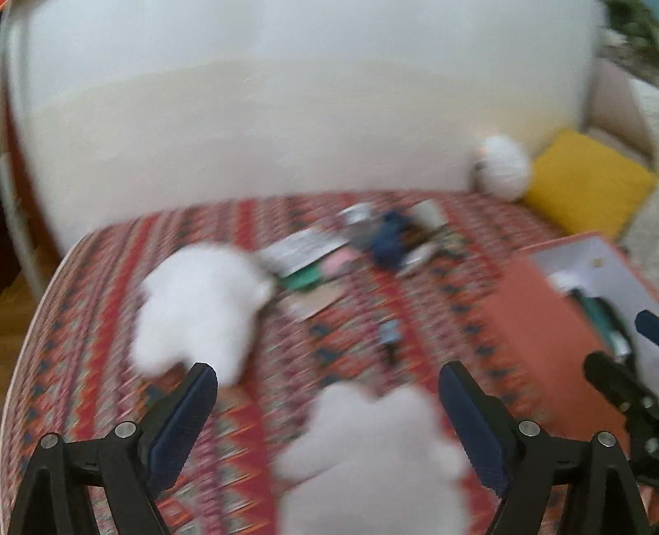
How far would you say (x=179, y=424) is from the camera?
63 millimetres

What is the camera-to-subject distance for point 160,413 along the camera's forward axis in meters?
0.06

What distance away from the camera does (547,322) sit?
0.753 ft

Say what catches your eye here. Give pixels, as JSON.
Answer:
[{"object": "patterned cloth", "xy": [103, 329]}]
